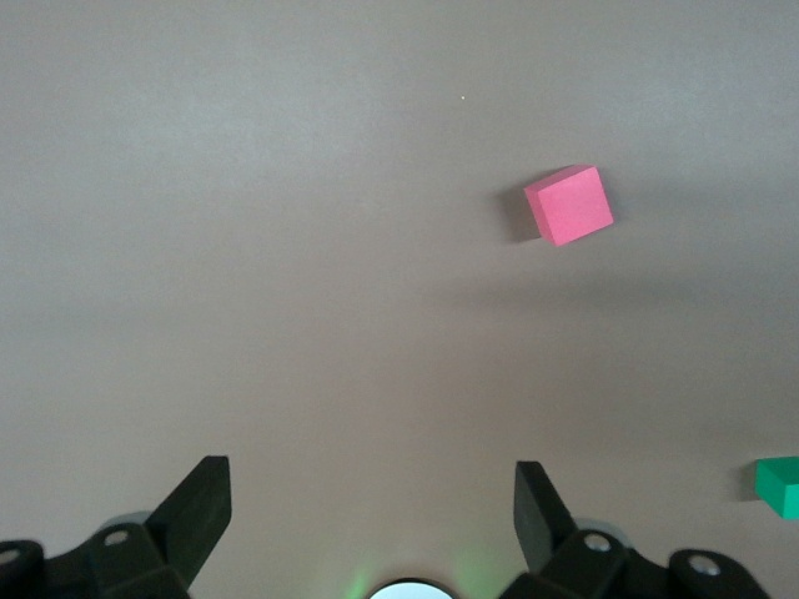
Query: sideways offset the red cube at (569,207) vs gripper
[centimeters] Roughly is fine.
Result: Right by 17 cm.
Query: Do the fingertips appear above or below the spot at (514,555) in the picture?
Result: Above.
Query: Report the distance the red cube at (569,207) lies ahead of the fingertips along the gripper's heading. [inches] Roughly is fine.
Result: Roughly 12 in.
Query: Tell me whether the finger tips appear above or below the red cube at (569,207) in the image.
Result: Below.
